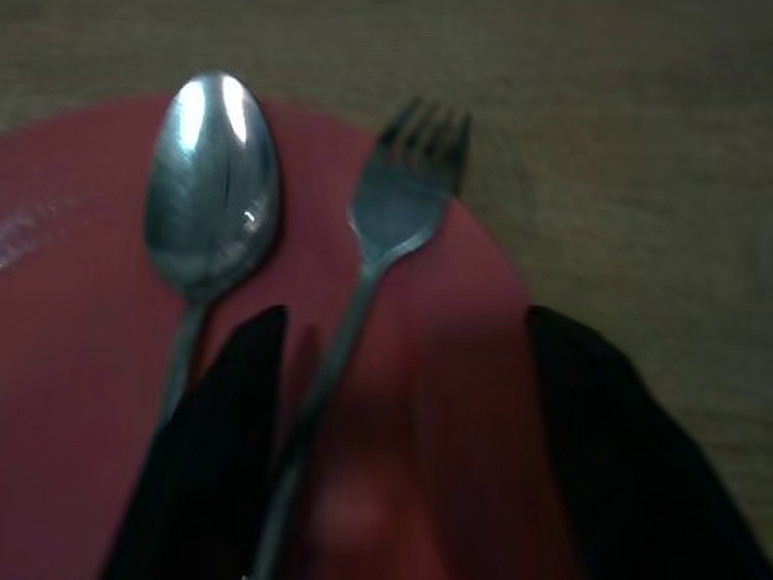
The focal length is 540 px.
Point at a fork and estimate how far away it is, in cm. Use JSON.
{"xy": [413, 171], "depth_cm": 12.9}
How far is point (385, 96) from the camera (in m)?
0.155
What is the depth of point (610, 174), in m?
0.133
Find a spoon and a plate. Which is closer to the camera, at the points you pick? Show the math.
Spoon: at (214, 191), depth ≈ 13.1 cm
Plate: at (401, 485), depth ≈ 9.9 cm
Depths: 9.9 < 13.1
Answer: plate
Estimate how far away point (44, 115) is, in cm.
16.7
